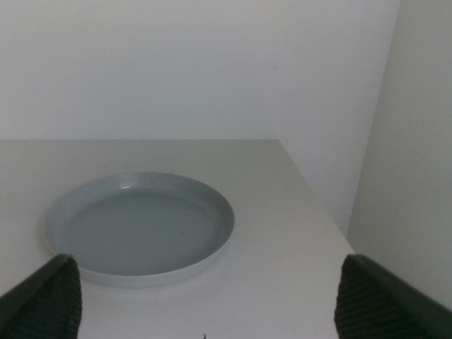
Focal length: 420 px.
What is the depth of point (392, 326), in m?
0.09
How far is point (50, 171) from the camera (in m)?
0.55
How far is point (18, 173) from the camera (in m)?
0.54
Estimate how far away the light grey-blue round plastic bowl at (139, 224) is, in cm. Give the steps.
True size ≈ 18.3 cm
Edges: (43, 229), (232, 229)
Size in the image = 232 - 43 = 189 px
Distance = focal length × true size / size in the image = 420 × 18.3 / 189 = 40.7 cm
